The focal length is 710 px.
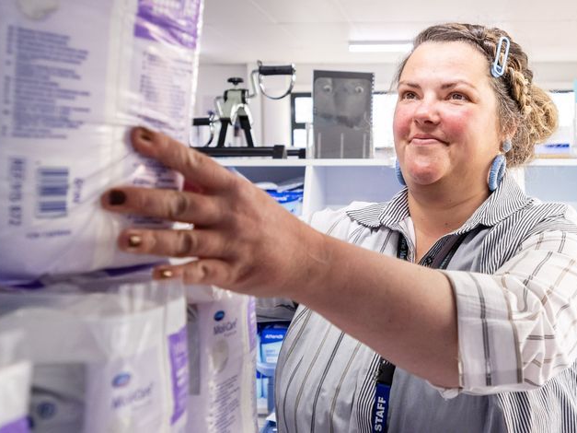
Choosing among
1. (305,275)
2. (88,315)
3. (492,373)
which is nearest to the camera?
(88,315)

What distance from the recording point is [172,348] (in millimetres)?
497

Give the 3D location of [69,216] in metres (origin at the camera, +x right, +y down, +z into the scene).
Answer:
(-0.13, 0.00, 0.49)

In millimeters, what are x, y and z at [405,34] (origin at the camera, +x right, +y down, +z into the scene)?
(1207, -1857, 7163)

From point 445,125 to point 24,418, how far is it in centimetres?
116

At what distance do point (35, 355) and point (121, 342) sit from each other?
0.15ft

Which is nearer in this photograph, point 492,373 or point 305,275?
point 305,275

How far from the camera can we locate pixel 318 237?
69 cm

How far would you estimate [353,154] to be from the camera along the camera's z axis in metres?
2.42

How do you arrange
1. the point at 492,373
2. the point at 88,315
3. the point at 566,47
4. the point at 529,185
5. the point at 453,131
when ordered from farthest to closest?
the point at 566,47, the point at 529,185, the point at 453,131, the point at 492,373, the point at 88,315

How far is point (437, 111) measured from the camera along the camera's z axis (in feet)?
4.70

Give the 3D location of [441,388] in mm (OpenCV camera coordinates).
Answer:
(214, 240, 969)

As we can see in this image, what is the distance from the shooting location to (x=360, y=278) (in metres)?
0.74

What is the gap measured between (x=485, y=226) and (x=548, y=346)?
0.45 metres

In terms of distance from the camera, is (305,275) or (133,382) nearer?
(133,382)

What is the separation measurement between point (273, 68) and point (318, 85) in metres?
0.37

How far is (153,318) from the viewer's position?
0.47m

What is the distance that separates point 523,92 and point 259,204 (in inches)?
45.1

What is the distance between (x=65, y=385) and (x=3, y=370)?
0.21ft

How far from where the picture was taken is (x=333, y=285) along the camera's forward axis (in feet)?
2.36

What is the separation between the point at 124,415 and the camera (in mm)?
456

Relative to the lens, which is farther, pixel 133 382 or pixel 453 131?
pixel 453 131

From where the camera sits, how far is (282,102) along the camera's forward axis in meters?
10.1
